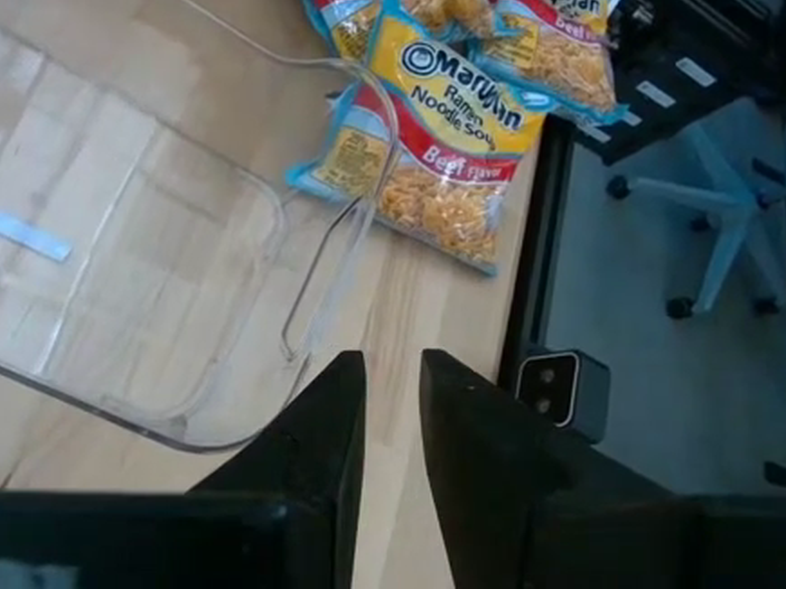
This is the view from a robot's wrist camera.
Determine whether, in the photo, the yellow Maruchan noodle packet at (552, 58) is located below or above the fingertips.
Above.
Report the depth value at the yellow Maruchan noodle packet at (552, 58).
0.411 metres.
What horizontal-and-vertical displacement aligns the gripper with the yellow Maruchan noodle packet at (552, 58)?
0.143 metres to the right, 0.055 metres up.
